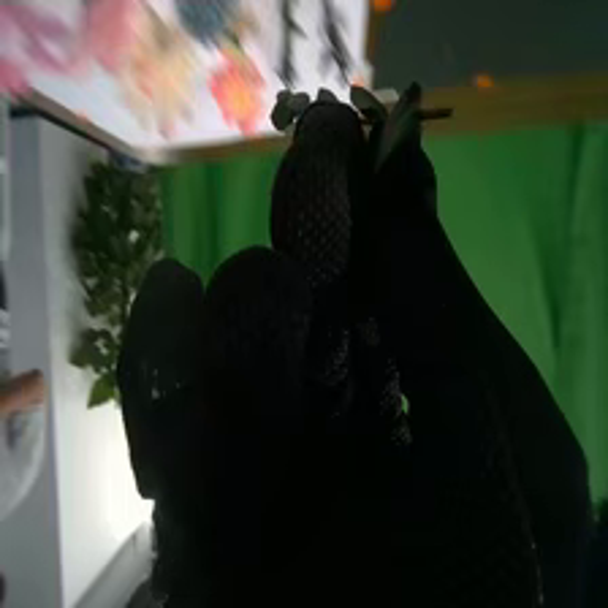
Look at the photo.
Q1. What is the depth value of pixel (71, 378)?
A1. 2.71 metres

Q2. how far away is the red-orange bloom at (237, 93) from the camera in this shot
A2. 0.29 metres

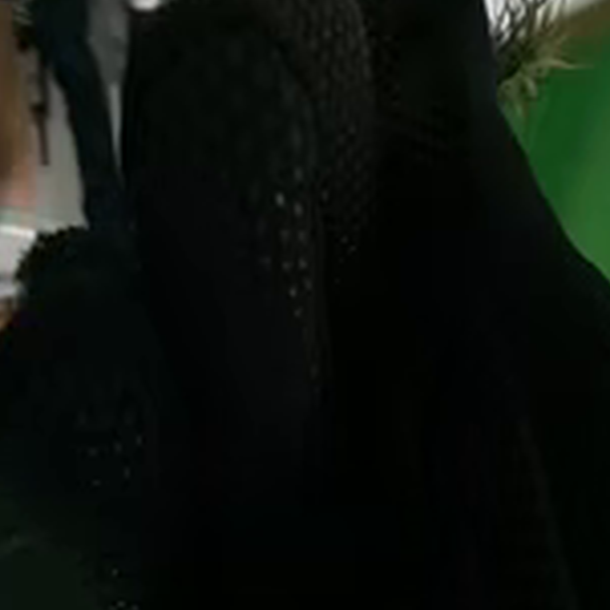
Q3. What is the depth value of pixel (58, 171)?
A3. 1.97 metres

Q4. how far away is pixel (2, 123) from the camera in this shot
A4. 1.32 metres

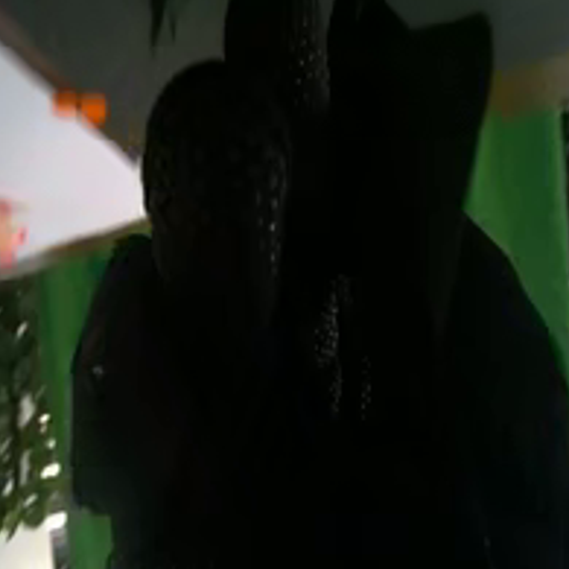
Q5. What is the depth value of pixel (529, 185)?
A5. 1.17 metres

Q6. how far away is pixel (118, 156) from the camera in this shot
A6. 0.23 metres

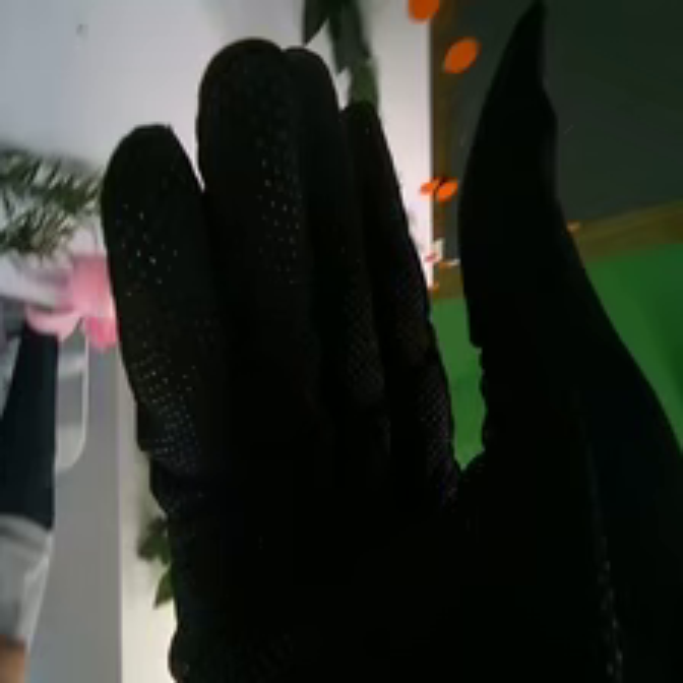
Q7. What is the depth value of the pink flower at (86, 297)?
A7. 0.23 metres

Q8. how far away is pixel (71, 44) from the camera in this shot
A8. 0.12 metres

